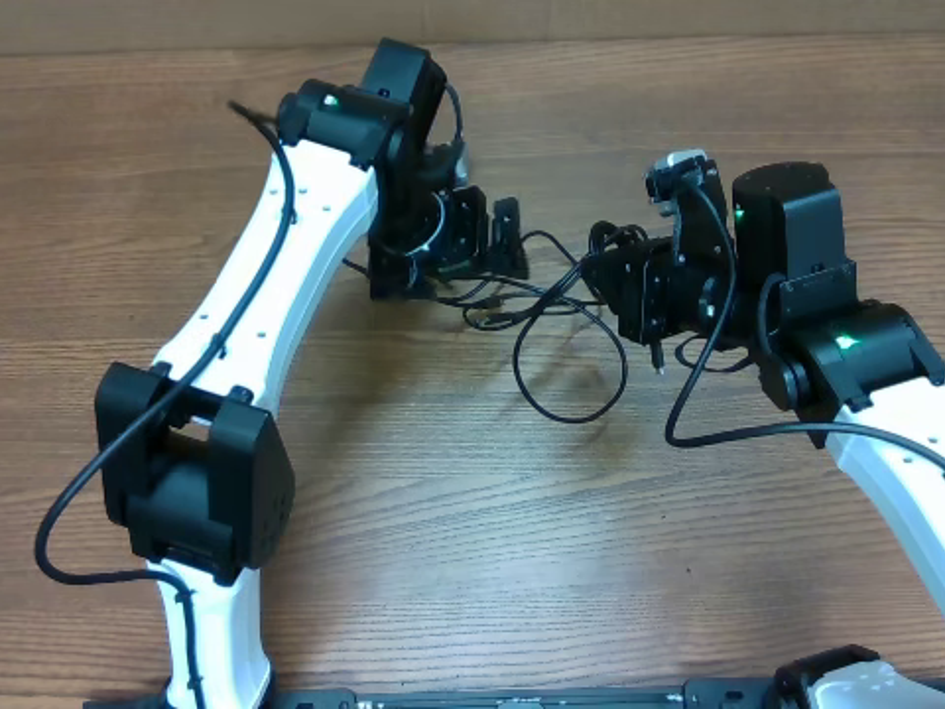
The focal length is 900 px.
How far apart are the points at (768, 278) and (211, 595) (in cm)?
39.8
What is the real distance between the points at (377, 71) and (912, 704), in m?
0.554
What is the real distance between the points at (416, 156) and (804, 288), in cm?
26.8
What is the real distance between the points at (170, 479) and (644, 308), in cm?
33.9
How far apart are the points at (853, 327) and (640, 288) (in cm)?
15.5
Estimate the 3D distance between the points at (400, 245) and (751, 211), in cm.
26.4
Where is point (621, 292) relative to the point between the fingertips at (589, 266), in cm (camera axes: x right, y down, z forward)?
2.1, 2.3, -2.7
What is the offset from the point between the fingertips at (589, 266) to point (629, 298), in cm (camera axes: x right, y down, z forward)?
2.7, 2.8, -3.1
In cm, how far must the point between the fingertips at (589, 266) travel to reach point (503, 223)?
8.1
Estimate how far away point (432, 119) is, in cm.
67.3
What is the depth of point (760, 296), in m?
0.593
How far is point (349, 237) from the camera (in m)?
0.563
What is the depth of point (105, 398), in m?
0.467
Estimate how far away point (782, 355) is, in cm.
53.3
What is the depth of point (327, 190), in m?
0.537
